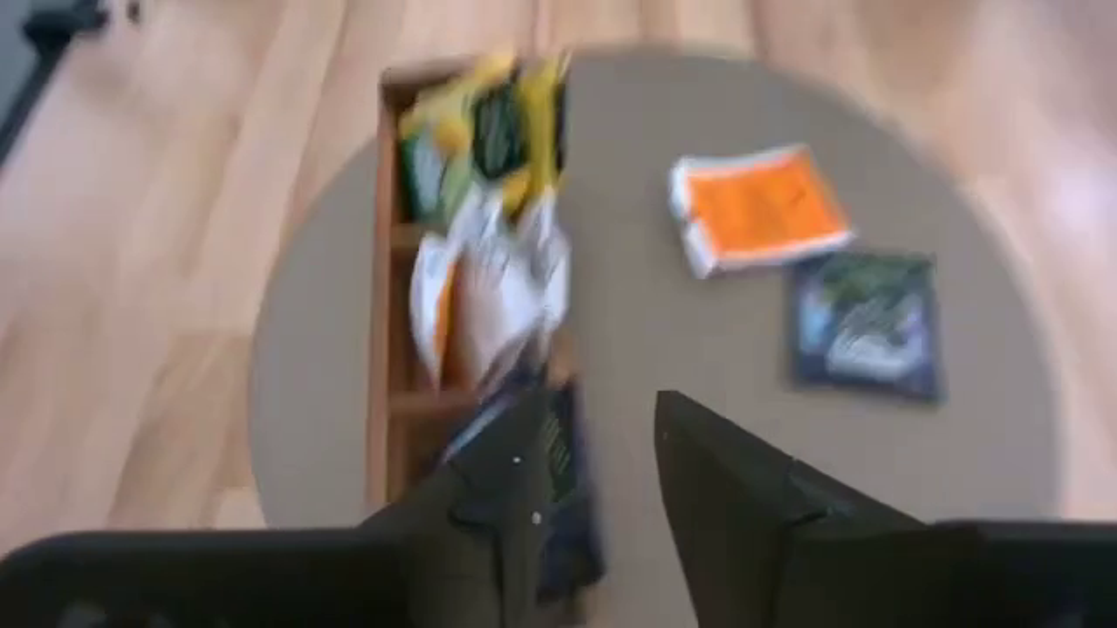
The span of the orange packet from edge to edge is 8.0 cm.
